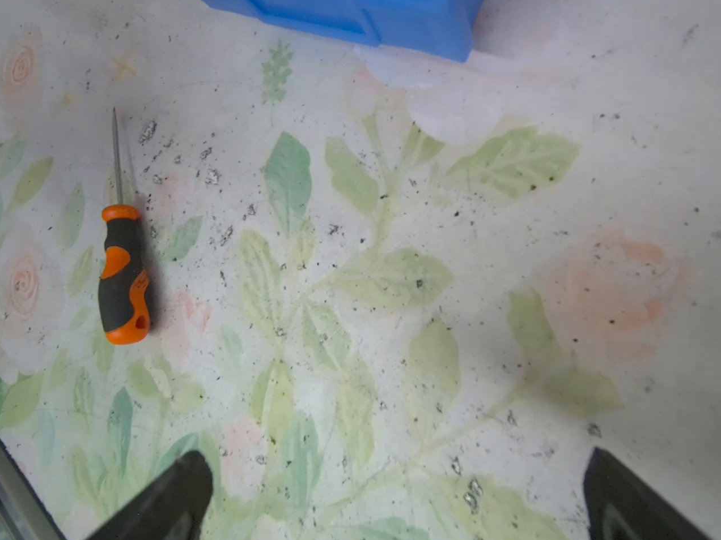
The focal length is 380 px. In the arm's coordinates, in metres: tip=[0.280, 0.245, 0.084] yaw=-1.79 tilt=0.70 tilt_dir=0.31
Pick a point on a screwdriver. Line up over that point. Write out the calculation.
Screwdriver: pixel (123, 272)
Spot straight below the gripper: (460, 397)
Gap right in the image ≈ -0.193 m
Gap up in the image ≈ 0.054 m
Image right, in the arm's axes = (cos(yaw), sin(yaw)) = (cos(-1.79), sin(-1.79)) = (-0.217, -0.976)
Image up, in the arm's axes = (-sin(yaw), cos(yaw)) = (0.976, -0.217)
Move = gap right × image right + gap up × image up = -0.193 × (-0.217, -0.976) + 0.054 × (0.976, -0.217) = (0.095, 0.177) m
New position = tip + move = (0.280, 0.245) + (0.095, 0.177) = (0.375, 0.422) m
Length of the move = √(0.095² + 0.177²) = 0.201 m
Lined up before moving (within 0.02 m)? 0.201 ≥ 0.02, so no
